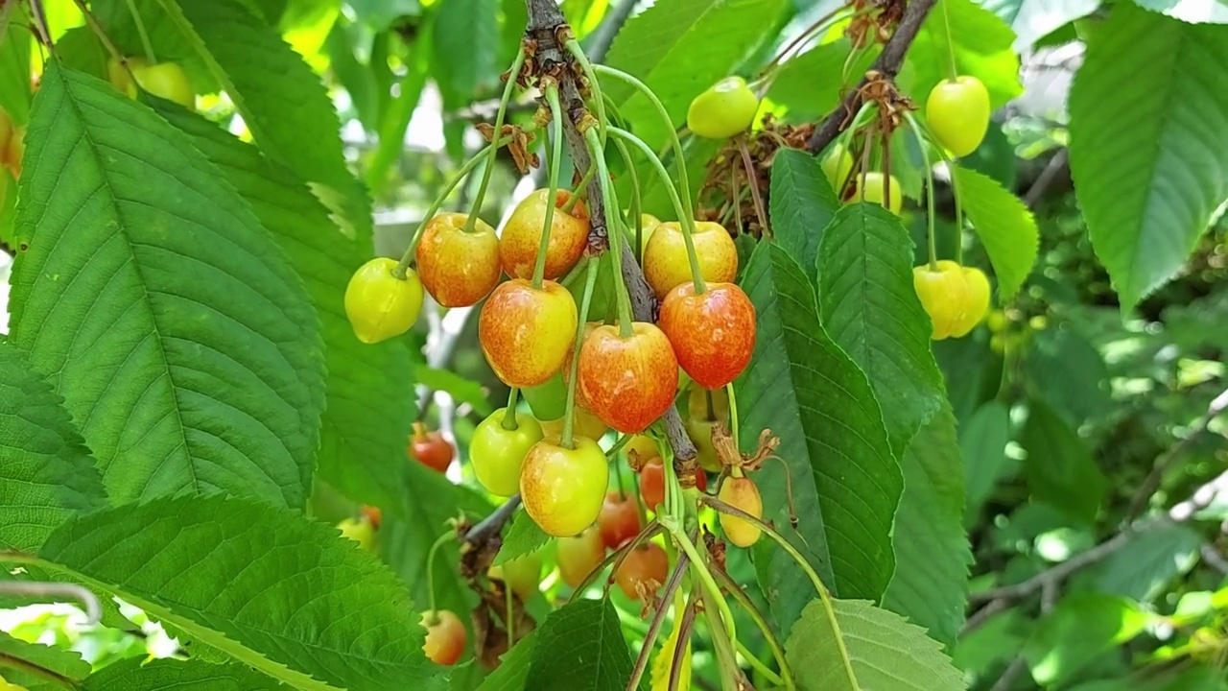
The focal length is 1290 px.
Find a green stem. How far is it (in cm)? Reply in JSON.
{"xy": [576, 357], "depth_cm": 24.7}
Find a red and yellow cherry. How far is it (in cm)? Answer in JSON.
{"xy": [627, 375], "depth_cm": 23.5}
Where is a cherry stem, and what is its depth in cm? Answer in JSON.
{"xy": [553, 183], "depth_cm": 23.3}
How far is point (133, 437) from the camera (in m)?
0.251
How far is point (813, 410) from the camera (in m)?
0.276
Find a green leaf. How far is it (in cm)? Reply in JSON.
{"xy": [161, 305], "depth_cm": 26.1}
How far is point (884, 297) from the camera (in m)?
0.291
